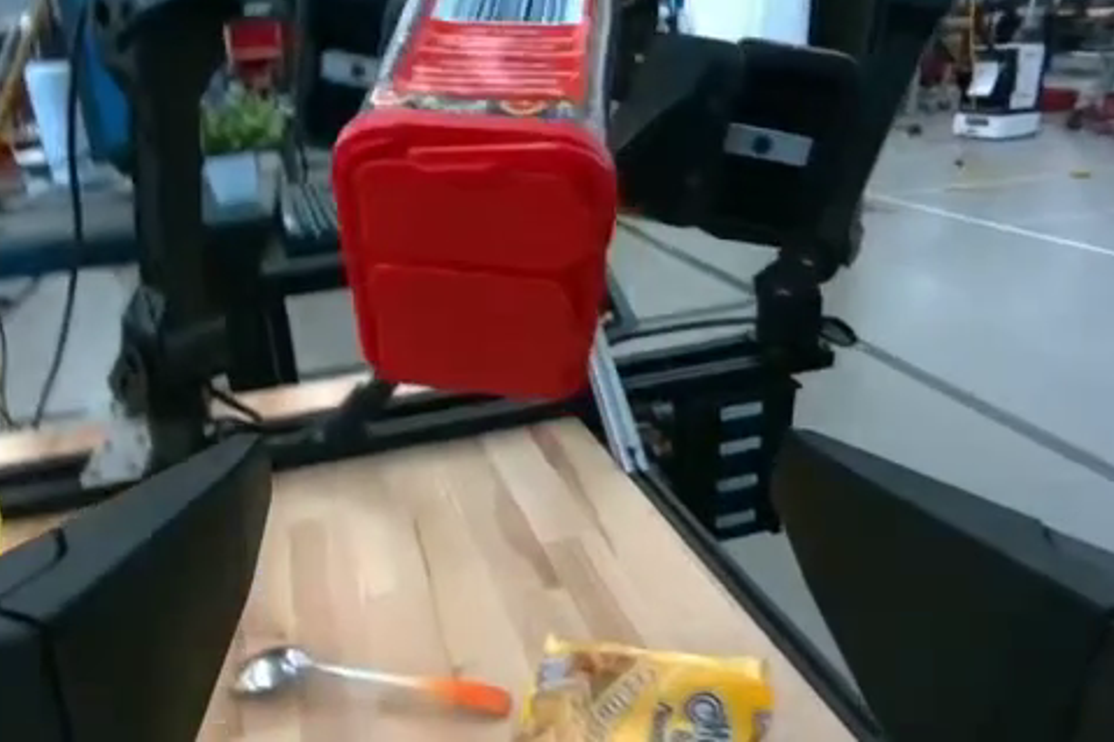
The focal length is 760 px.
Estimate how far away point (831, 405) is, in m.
2.467
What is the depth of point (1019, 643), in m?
0.066
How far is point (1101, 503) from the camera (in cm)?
188.1
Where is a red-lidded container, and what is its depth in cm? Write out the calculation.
Position in the image: (473, 170)
Opposite edges: (333, 165), (612, 168)
Size in the image = √((612 − 333)² + (168 − 165)²) = 279 px
Actual size ≈ 4.5 cm
Distance = focal length × actual size ÷ size in the image = 760 × 4.5 ÷ 279 = 12.3 cm
